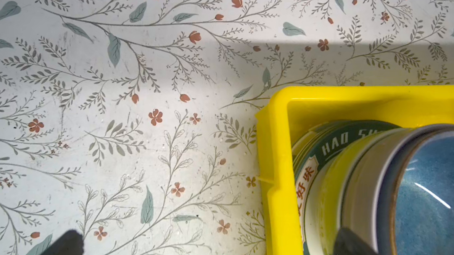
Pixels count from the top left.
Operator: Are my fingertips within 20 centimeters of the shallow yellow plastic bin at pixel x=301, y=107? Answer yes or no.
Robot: Yes.
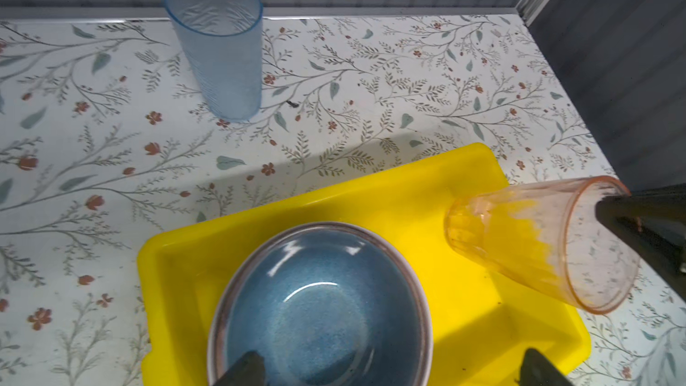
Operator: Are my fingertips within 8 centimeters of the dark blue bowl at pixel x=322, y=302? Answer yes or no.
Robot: No.
